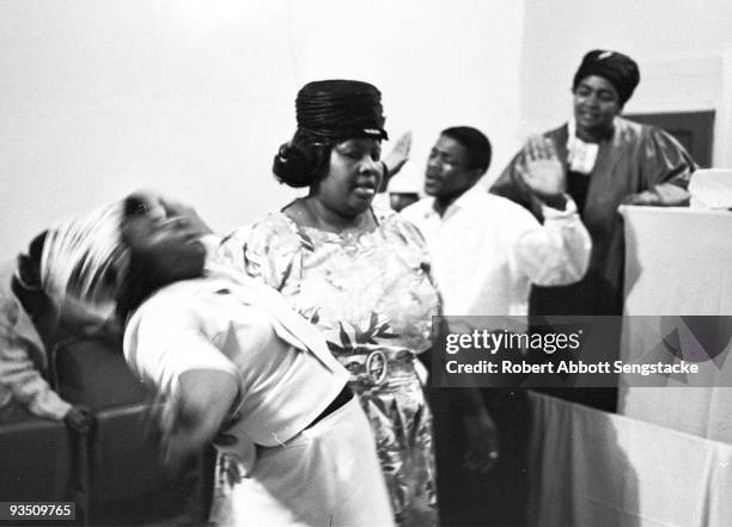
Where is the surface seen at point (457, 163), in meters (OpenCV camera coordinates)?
(0.23, -0.25, 2.30)

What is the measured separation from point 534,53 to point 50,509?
149 centimetres

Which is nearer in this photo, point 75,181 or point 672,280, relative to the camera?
point 75,181

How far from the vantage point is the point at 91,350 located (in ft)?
5.86

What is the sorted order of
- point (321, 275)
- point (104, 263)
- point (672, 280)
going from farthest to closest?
point (672, 280) > point (321, 275) > point (104, 263)

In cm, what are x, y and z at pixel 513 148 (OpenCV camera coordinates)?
(38, -29, 235)

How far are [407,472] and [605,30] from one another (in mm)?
1203

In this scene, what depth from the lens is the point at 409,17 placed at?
6.67ft

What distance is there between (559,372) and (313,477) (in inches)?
42.2

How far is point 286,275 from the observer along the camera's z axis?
1.66 meters

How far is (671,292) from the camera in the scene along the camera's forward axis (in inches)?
81.7

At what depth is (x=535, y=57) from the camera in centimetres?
225

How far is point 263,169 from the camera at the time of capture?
1.89 m

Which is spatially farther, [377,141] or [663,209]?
[663,209]

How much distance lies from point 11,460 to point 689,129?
169cm

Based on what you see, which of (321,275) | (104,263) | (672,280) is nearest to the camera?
(104,263)

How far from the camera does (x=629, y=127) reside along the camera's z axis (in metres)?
2.25

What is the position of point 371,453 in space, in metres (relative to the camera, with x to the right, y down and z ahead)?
(0.01, 0.28, 1.38)

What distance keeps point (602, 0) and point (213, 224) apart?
1093mm

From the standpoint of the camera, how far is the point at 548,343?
2223 mm

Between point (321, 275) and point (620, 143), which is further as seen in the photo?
point (620, 143)

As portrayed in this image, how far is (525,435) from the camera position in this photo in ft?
7.79

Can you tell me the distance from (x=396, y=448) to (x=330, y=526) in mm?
396
